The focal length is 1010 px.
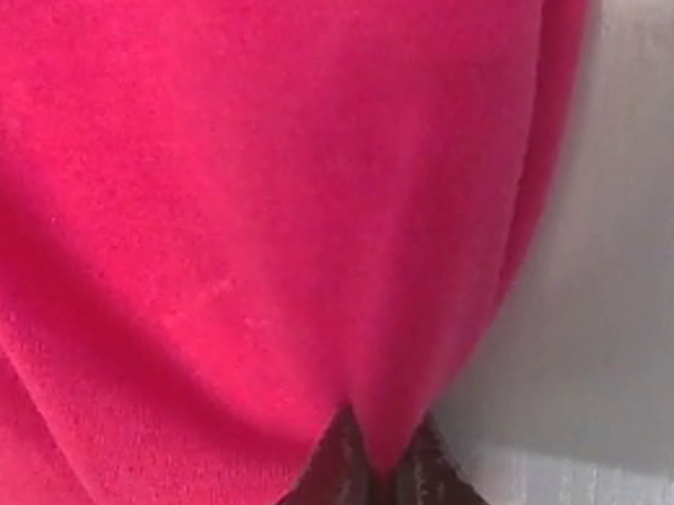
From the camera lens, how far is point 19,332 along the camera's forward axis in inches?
6.77

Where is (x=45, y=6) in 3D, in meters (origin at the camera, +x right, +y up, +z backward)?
(-0.044, 0.037, -0.159)

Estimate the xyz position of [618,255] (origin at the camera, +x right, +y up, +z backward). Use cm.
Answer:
(3.7, 0.0, -13.2)

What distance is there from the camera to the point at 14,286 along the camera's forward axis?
0.17 metres

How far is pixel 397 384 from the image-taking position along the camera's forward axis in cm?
14.2

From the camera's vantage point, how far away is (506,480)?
0.15 meters

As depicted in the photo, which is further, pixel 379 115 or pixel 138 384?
pixel 138 384

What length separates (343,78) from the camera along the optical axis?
135 mm

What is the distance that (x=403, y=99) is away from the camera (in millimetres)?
132

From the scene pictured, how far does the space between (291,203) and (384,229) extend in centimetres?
1.5

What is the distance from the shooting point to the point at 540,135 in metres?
0.13

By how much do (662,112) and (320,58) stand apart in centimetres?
4.5

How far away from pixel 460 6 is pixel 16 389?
107 millimetres

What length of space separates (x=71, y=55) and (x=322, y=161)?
0.152 ft

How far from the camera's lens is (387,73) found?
5.20 inches

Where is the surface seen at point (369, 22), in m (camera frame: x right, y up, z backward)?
(0.004, 0.029, -0.131)

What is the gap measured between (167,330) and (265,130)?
40 millimetres

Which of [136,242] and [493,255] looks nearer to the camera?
[493,255]

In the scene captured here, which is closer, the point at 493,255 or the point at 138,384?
the point at 493,255

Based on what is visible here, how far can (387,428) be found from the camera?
0.464 ft
